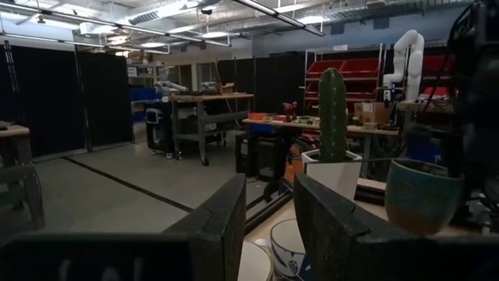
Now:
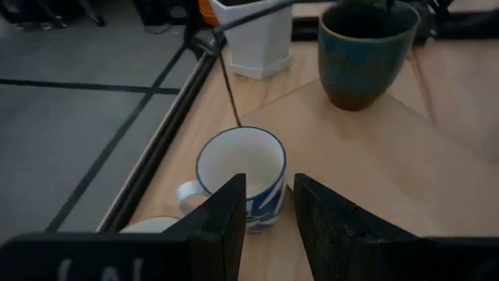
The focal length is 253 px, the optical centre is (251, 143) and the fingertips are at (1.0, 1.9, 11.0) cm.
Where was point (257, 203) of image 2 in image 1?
[305, 262]
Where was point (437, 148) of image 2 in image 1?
out of view
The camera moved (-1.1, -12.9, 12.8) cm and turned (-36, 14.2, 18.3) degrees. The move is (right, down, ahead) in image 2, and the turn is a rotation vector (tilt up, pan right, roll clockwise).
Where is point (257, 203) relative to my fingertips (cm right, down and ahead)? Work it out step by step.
In image 1: (305, 262)
Lens distortion: small
Without the rotation = (305, 262) rotated by (36, -14.2, -18.3) degrees = (246, 85)
Disparity in y = 85 − 203 = -118 px
Pixels from centre = 85 − 143 = -58 px
Depth = (focal length × move down − pixels from centre × move ahead) ÷ disparity = (253 × (-12.9) − (-58) × 12.8) ÷ (-118) = (-3263.7 − (-742.4)) ÷ (-118) = -2521.3 ÷ (-118) = 21.4 cm
Right of the camera = (x − centre x) × depth ÷ focal length = (257 − 251) × 21.4 ÷ 253 = 0.5 cm
Down from the camera = (y − centre y) × depth ÷ focal length = (203 − 143) × 21.4 ÷ 253 = 5.1 cm
From the fingertips = (right, down, depth) − fingertips = (0.5, 5.1, 21.4) − (1.0, 1.9, 11.0) = (-0.5, 3.2, 10.4) cm
Is that point where the fingertips would close? no
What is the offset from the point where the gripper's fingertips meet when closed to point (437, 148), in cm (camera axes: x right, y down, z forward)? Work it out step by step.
In image 1: out of view, so can't triangulate
Estimated depth ≈ 28.6 cm
Right of the camera ≈ 21.3 cm
Down from the camera ≈ 0.7 cm
From the fingertips = (right, down, depth) − fingertips = (21.3, 0.7, 28.6) − (1.0, 1.9, 11.0) = (20.3, -1.2, 17.6) cm
Is that point where the fingertips would close? no
